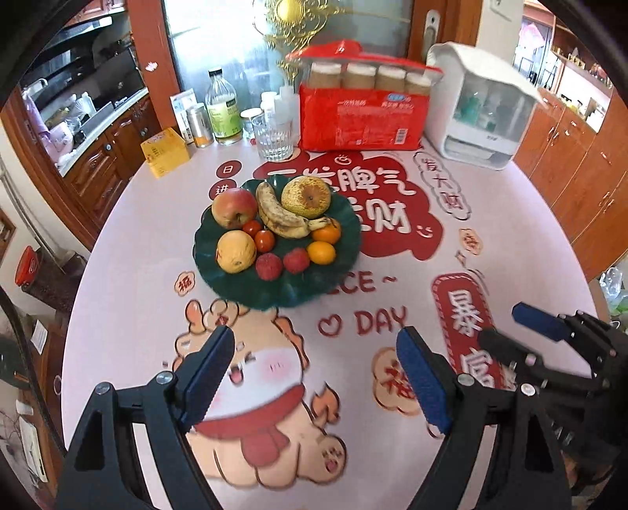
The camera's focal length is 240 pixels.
> the depth at point <271, 183>?
A: 1606 mm B: 3271 mm C: 387 mm D: 789 mm
C: 387 mm
> Tell me whether point <240, 115> is closer to the camera than point <339, 320>.
A: No B: Yes
A: No
> How far is point <479, 387> from where the picture was taken?
A: 42 mm B: 63 mm C: 19 mm D: 28 mm
B: 63 mm
> the camera and point <231, 374> less than 170 mm apart?
A: No B: Yes
A: No
> So how far away from us is point <324, 356> in this picture?
A: 519 mm B: 268 mm C: 138 mm
B: 268 mm
